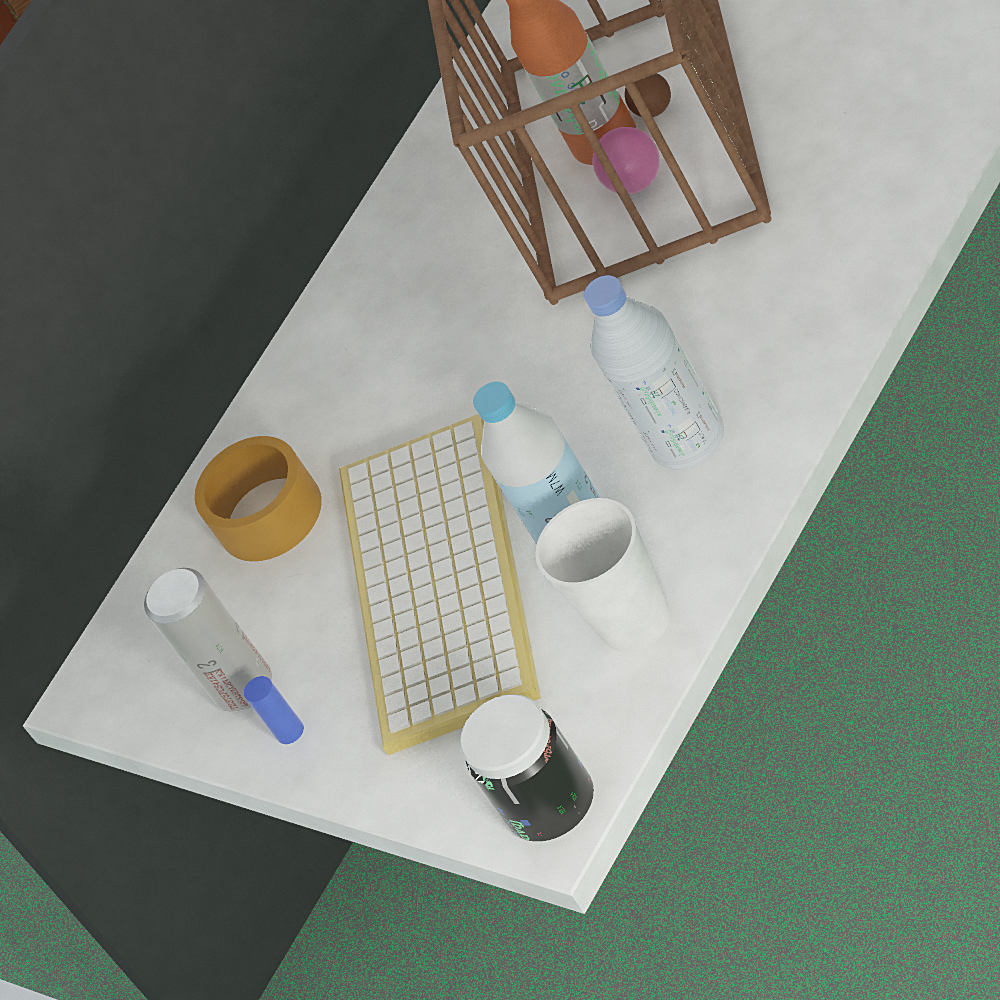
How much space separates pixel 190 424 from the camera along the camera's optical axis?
12.285 feet

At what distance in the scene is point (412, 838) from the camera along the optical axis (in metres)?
3.198

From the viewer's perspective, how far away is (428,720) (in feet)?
10.643

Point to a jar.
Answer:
[526, 768]

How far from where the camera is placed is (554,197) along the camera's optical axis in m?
3.393

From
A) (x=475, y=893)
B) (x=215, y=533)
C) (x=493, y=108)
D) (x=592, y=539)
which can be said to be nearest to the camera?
(x=592, y=539)

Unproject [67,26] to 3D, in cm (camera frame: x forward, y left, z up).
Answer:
(351.3, 36.4, 39.9)

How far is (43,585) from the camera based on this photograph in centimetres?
362.8

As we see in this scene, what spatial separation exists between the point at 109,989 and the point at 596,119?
3.525 ft

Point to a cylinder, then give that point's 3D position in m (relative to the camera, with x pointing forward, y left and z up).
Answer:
(273,710), at (3.272, 0.178, -0.165)

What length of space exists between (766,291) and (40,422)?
0.647 m

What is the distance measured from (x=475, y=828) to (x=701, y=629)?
0.232 meters

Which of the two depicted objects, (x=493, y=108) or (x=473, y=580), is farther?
(x=493, y=108)

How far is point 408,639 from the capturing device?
3298 mm

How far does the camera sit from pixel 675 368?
324.6 centimetres

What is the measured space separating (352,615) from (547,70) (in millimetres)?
492

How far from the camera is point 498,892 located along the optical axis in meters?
3.960

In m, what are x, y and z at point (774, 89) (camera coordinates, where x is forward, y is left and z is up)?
(3.536, -0.233, 0.348)

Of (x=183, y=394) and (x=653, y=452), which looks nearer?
(x=653, y=452)
